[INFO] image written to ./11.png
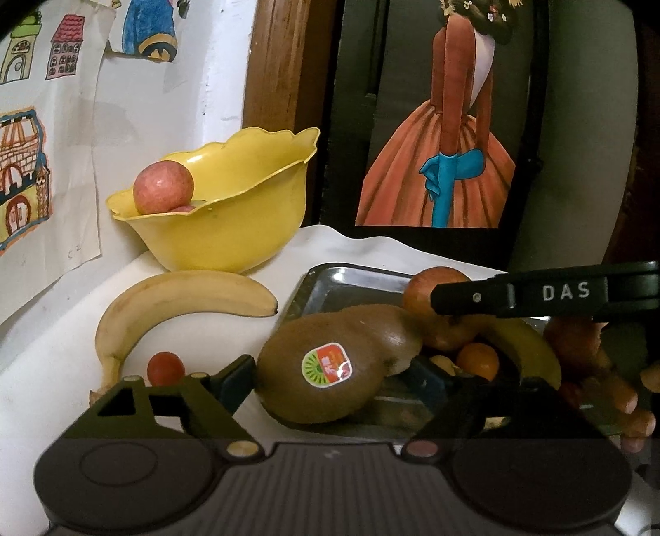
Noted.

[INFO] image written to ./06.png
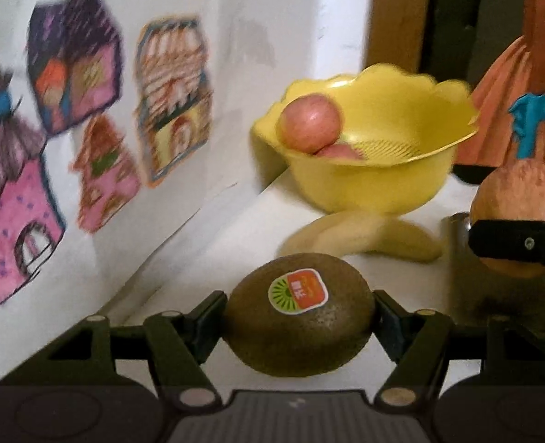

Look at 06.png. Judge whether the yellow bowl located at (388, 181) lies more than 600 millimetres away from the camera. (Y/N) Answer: N
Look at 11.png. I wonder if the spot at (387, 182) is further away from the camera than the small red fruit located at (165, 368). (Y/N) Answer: Y
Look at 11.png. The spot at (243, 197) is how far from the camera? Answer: Roughly 202 millimetres
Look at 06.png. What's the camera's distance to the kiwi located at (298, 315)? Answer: Roughly 116 millimetres
